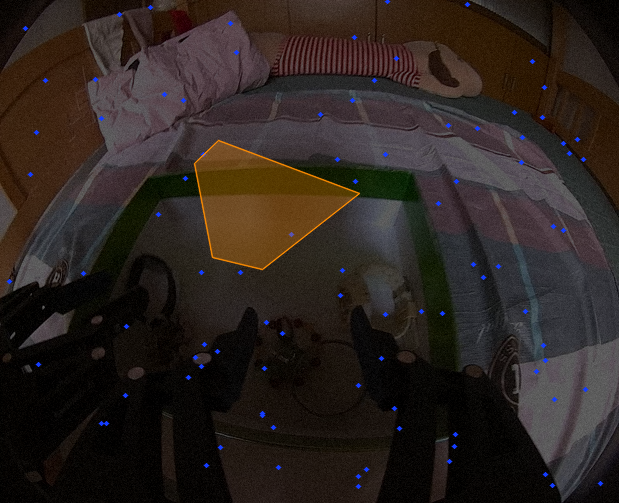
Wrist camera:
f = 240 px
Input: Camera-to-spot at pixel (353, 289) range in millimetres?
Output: 163 mm
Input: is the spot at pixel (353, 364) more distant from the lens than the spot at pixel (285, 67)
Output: No
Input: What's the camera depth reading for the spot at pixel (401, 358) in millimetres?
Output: 73 mm
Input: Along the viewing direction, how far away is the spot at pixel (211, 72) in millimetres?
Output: 475 mm
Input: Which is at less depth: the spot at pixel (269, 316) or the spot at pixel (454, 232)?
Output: The spot at pixel (269, 316)
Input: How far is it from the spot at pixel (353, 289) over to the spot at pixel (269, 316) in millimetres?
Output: 77 mm
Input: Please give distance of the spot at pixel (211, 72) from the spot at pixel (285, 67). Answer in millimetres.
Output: 323 mm
